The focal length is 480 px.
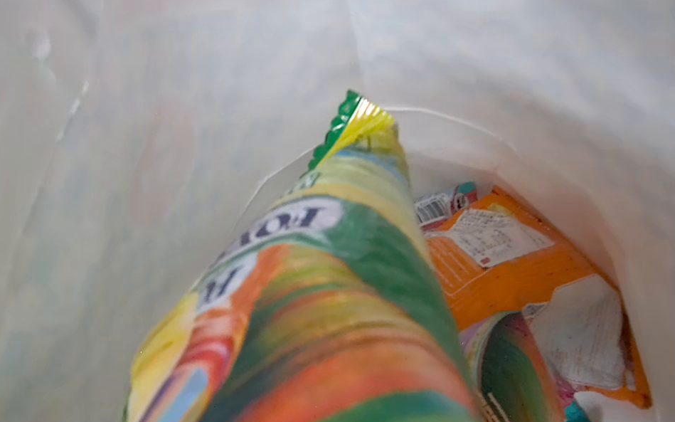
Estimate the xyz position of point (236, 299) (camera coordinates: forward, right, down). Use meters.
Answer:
(0.075, -0.017, 0.013)

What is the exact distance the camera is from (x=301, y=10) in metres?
0.176

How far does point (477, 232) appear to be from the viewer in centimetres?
24.3

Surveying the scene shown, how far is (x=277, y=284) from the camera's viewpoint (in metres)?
0.075

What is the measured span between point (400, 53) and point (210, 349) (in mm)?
158

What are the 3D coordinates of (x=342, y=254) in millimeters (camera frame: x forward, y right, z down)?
(80, 0, 7)

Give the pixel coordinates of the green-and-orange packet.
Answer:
(323, 420)

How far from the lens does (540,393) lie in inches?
8.25

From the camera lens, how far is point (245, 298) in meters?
0.075

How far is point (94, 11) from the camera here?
117 mm

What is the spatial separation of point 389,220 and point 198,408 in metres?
0.045

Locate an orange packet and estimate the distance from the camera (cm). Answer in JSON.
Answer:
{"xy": [523, 272], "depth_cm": 23.4}

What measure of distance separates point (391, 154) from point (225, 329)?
0.160ft

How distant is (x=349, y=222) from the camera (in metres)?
0.086

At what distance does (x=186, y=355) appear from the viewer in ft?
0.232

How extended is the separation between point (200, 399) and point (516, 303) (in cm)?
18.4
